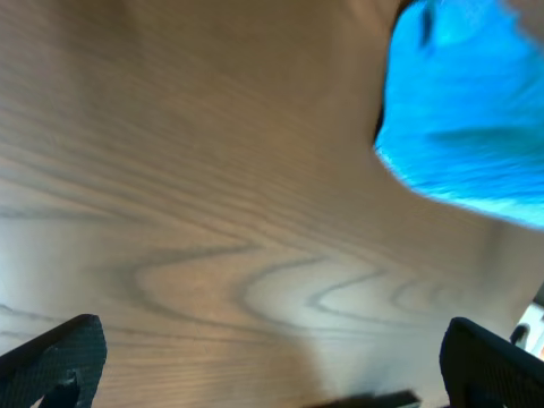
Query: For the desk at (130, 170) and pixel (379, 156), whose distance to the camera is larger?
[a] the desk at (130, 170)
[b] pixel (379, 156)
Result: [b] pixel (379, 156)
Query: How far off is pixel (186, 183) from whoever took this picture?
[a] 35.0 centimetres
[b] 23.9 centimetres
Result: [b] 23.9 centimetres
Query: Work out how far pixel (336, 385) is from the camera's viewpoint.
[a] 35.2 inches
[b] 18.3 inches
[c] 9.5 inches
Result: [b] 18.3 inches
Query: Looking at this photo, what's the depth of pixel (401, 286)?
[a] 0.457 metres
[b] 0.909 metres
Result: [a] 0.457 metres
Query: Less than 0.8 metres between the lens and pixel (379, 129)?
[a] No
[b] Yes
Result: [b] Yes
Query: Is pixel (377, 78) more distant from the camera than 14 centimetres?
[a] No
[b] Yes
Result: [b] Yes
